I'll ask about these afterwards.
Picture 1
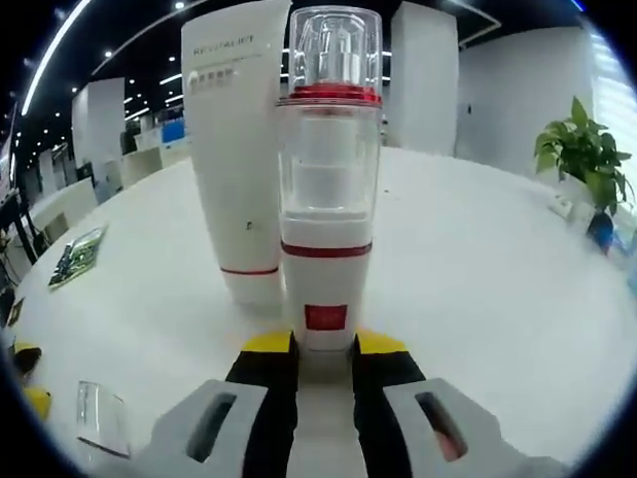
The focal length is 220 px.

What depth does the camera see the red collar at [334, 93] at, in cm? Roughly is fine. roughly 5 cm
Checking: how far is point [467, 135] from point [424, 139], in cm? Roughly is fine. roughly 96 cm
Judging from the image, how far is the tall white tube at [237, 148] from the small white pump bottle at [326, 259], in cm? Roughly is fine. roughly 7 cm
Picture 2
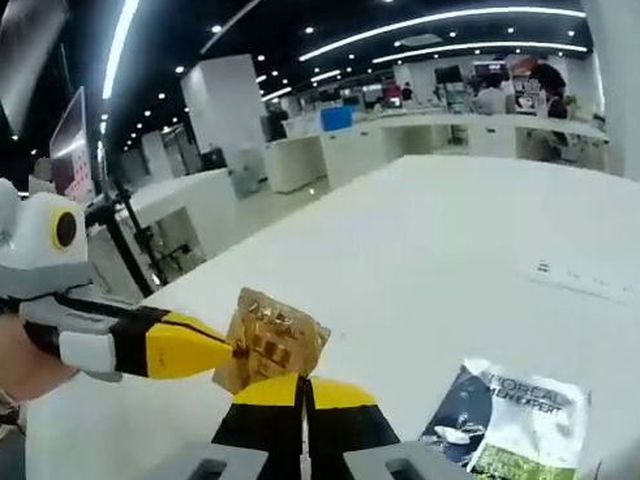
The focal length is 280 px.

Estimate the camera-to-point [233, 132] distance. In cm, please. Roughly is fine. roughly 410 cm
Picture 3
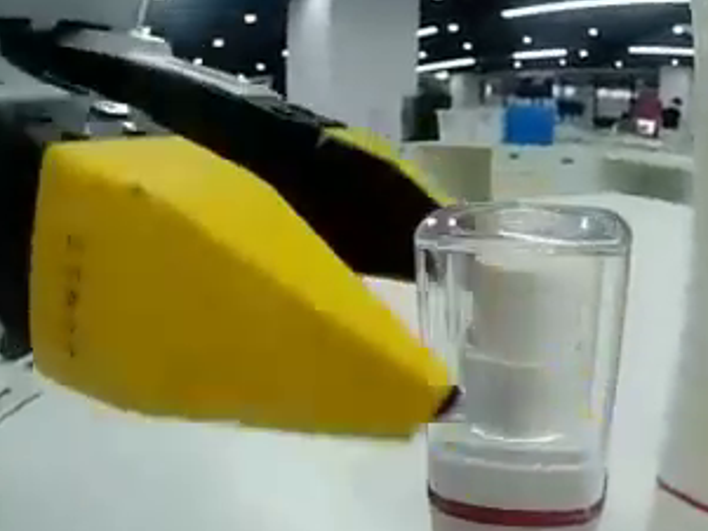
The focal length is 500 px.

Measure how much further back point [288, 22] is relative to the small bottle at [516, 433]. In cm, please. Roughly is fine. roughly 494 cm
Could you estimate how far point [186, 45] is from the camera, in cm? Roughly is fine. roughly 536 cm
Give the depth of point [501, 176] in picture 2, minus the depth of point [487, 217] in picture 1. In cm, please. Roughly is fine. 25 cm
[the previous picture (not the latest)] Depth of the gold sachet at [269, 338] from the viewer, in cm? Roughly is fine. roughly 13 cm
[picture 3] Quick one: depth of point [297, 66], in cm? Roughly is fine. roughly 495 cm
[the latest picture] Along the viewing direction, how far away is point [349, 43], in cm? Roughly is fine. roughly 457 cm
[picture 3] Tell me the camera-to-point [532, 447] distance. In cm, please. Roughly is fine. roughly 6 cm
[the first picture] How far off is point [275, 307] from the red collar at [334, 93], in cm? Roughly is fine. roughly 15 cm
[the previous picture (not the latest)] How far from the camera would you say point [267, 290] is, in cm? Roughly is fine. roughly 35 cm
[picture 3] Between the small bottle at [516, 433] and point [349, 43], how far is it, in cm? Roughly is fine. roughly 501 cm
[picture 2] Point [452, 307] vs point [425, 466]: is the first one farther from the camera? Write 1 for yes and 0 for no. 1
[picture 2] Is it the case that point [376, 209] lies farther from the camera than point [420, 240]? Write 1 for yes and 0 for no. 1
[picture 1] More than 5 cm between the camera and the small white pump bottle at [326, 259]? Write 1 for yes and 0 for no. 1
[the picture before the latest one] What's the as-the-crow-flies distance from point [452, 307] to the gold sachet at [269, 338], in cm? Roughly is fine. roughly 20 cm
